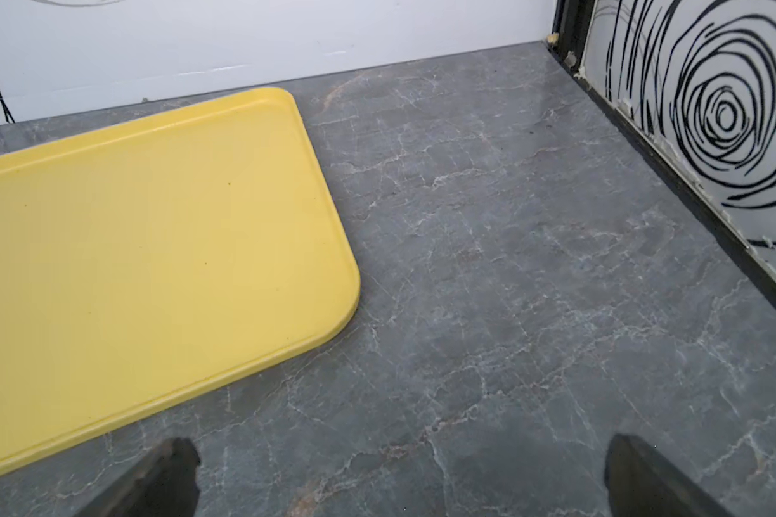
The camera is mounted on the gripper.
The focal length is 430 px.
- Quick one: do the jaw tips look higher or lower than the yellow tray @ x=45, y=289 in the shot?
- lower
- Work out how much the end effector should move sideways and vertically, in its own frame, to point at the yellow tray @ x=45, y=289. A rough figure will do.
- left 22 centimeters; down 7 centimeters
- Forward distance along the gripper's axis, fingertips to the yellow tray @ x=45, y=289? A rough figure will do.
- ~16 centimeters
